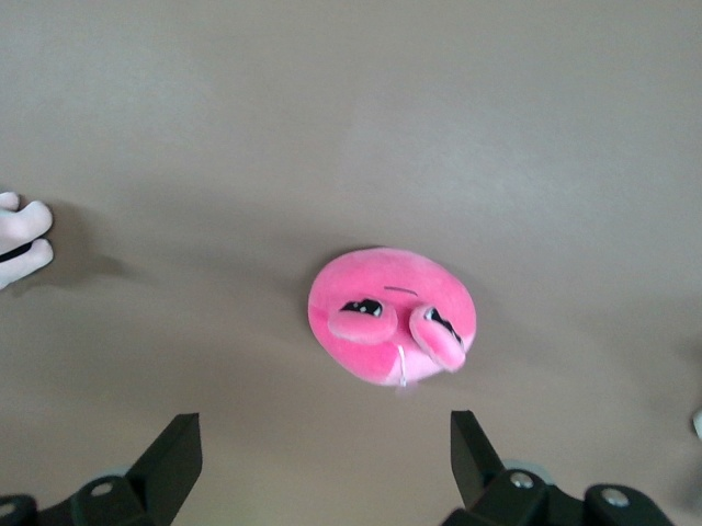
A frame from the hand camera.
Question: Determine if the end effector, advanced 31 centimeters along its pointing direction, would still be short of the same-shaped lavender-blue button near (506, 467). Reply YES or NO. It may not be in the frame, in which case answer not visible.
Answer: not visible

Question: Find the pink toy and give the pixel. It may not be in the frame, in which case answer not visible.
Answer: (392, 316)

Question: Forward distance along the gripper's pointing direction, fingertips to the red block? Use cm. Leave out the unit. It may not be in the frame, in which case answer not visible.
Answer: not visible

